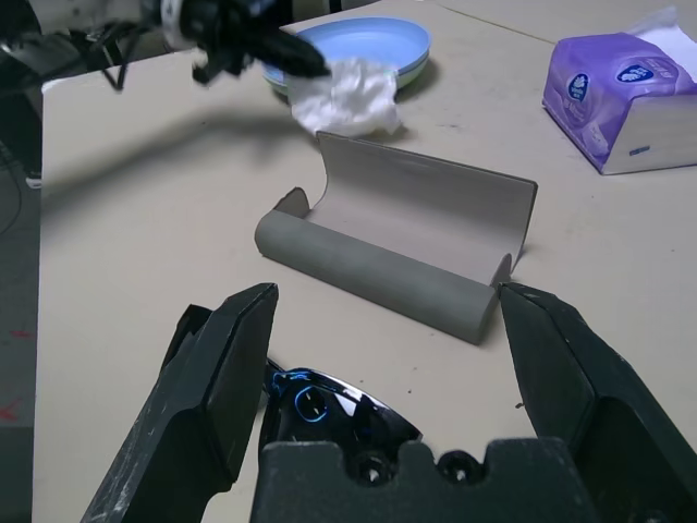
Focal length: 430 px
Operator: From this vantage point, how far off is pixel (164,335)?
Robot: ~24.6 centimetres
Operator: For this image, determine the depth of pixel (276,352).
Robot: ~23.1 centimetres
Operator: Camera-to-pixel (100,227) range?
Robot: ~32.6 centimetres
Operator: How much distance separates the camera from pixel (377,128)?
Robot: ~37.0 centimetres
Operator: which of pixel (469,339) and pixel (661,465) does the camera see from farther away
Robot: pixel (469,339)
